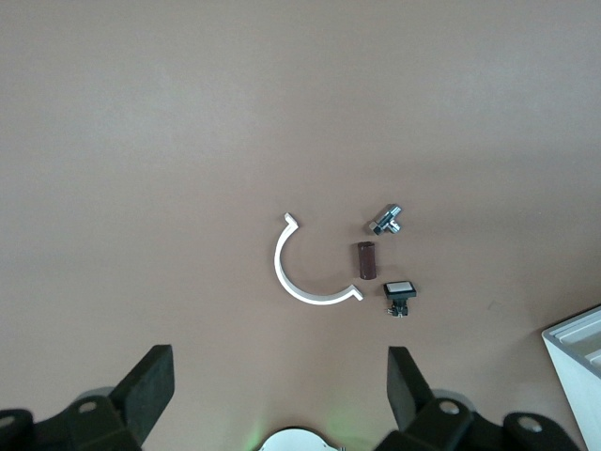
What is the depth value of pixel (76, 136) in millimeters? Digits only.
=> 591
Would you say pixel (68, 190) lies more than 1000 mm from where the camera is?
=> No.
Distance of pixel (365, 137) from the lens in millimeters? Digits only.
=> 592
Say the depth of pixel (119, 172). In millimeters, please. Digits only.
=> 606
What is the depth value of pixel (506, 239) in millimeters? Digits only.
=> 636
